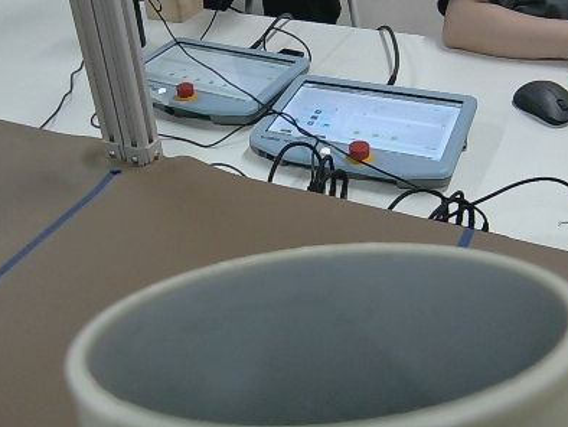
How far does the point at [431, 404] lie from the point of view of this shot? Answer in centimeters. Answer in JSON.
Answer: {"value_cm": 14}
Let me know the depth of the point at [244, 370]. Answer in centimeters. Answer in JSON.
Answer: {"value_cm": 15}
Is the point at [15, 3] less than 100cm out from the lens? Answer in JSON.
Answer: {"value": false}
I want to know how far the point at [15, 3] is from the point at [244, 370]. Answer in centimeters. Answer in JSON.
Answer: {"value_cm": 168}
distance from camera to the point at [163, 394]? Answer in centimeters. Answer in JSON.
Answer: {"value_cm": 13}
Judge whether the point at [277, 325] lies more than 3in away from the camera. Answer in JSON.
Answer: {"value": true}
